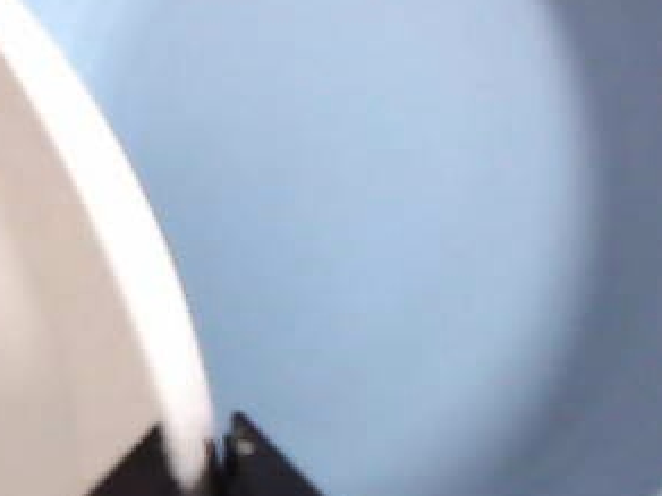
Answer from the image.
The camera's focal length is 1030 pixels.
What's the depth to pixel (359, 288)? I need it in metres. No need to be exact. 0.25 metres
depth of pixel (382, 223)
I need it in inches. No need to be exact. 10 inches
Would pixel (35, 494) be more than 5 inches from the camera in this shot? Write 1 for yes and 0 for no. 1
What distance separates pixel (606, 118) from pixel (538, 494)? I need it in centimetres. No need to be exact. 8 centimetres
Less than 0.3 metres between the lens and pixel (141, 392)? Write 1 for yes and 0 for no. 1
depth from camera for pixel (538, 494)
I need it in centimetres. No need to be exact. 22 centimetres
